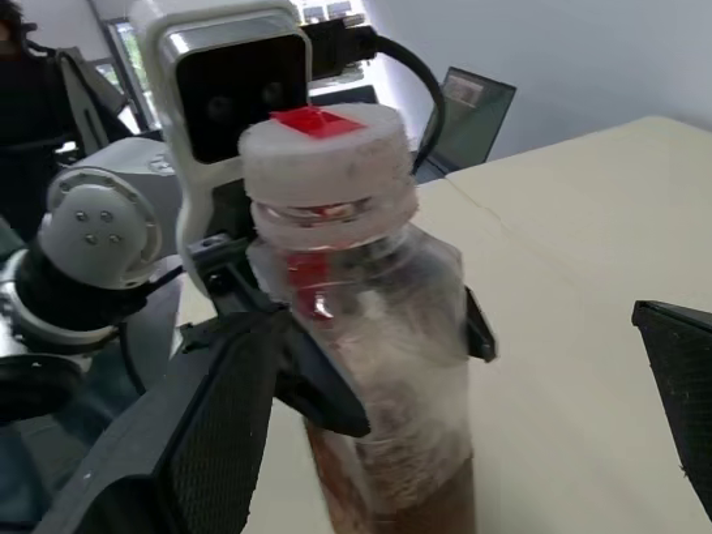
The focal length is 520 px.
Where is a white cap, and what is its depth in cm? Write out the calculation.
Position in the image: (355, 172)
Endpoints: (250, 195), (411, 159)
Apparent size = √((411 − 250)² + (195 − 159)²) = 165 px
Real size ≈ 3.9 cm
Depth = focal length × real size ÷ apparent size = 520 × 3.9 ÷ 165 = 12.3 cm
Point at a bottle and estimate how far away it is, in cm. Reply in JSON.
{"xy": [360, 273], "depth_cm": 12.7}
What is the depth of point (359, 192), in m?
0.115
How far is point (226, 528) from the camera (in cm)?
7.1
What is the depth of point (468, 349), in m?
0.169
